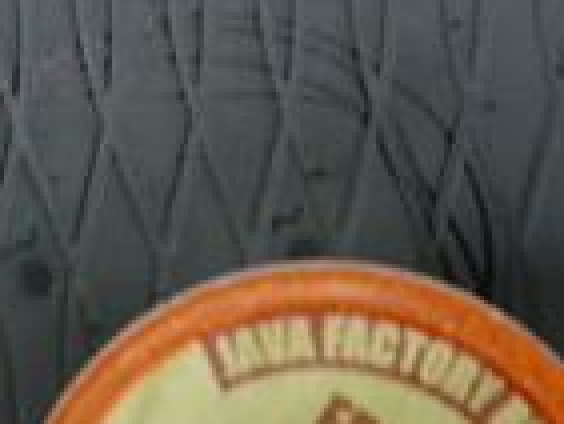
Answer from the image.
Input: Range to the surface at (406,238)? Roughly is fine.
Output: Approximately 5 in.
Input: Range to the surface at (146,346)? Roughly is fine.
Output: Approximately 4 in.
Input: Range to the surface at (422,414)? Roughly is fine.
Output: Approximately 4 in.
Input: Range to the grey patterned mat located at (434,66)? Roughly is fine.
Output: Approximately 5 in.
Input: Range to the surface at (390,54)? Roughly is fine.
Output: Approximately 5 in.
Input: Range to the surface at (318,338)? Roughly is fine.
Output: Approximately 4 in.
